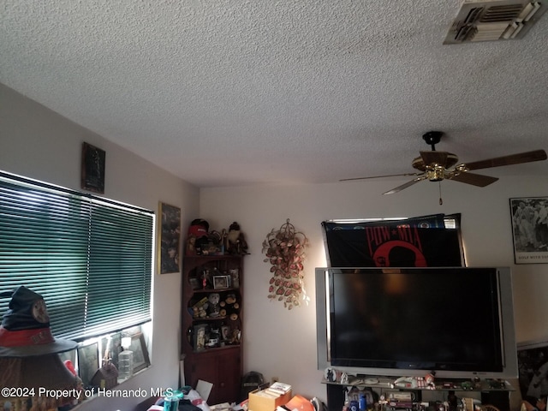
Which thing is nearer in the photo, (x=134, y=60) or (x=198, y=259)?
(x=134, y=60)

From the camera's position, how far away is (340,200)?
3.96 meters

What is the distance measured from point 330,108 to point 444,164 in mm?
731

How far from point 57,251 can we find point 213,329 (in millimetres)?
2056

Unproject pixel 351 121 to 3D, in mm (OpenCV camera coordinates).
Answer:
(436, -474, 2205)

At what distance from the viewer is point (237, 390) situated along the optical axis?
12.4 feet

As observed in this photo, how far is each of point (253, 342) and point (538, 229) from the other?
9.52ft

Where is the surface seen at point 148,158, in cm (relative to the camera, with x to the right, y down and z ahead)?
(-96, -36, 302)

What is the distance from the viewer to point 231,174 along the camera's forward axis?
11.6 ft

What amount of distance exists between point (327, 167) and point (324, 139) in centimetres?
77

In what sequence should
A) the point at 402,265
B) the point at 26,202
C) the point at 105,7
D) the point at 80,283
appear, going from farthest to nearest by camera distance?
the point at 402,265, the point at 80,283, the point at 26,202, the point at 105,7

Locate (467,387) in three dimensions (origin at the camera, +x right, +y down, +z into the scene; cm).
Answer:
(151, 142, 307)

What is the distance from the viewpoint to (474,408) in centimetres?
305

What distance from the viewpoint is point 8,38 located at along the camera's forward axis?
140cm

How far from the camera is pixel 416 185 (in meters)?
3.81

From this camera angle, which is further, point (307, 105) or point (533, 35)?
point (307, 105)

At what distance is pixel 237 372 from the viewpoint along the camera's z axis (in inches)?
149

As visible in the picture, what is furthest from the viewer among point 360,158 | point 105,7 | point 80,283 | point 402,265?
point 402,265

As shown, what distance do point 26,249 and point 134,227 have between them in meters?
1.03

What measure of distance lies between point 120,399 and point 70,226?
1.21 m

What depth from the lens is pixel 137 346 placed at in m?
2.92

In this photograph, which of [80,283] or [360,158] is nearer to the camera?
[80,283]

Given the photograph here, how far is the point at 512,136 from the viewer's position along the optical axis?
8.19 feet
